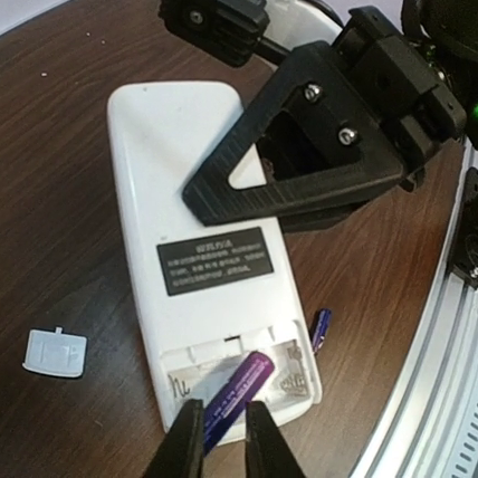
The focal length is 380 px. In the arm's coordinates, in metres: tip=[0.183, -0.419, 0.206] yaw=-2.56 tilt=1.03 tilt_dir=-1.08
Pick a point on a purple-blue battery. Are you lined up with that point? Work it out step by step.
Purple-blue battery: pixel (227, 405)
Going straight down, the gripper lands at: (219, 418)
Error right in the image ≈ 0.003 m
Error up in the image ≈ 0.004 m
Image right, in the arm's axes = (cos(yaw), sin(yaw)) = (cos(-2.56), sin(-2.56)) = (-0.836, -0.549)
Image up, in the arm's axes = (-sin(yaw), cos(yaw)) = (0.549, -0.836)
Move = error right · image right + error up · image up = 0.003 · (-0.836, -0.549) + 0.004 · (0.549, -0.836) = (0.000, -0.005) m
Target = tip + move = (0.183, -0.419) + (0.000, -0.005) = (0.183, -0.424) m
Length of the move = √(0.000² + (-0.005)²) = 0.005 m
Lined up (within 0.02 m)? 0.005 < 0.02, so yes
